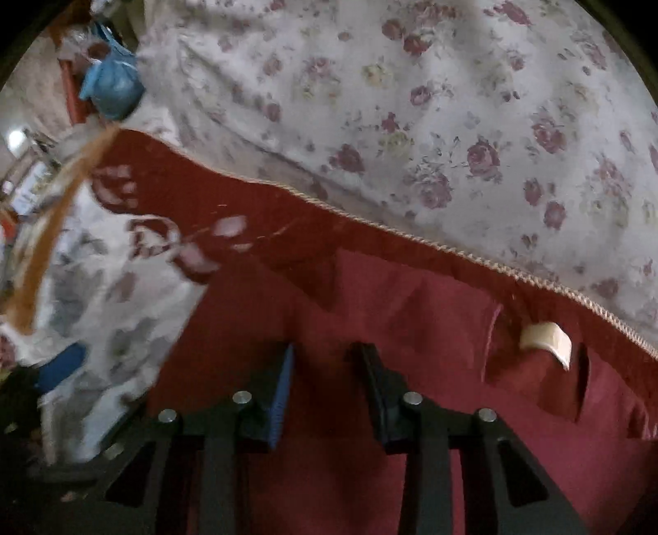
Please tell me the depth of pixel (299, 279) as seen from the camera.
[1] 15.2cm
[2] 7.2cm
1
Next, the distance between pixel (473, 421) and pixel (451, 438).
1.0cm
Which sits further from the lens, pixel (329, 140) or pixel (282, 500)?
[1] pixel (329, 140)
[2] pixel (282, 500)
1
Pick the nearer of pixel (243, 344) and pixel (473, 421).
[1] pixel (473, 421)
[2] pixel (243, 344)
1
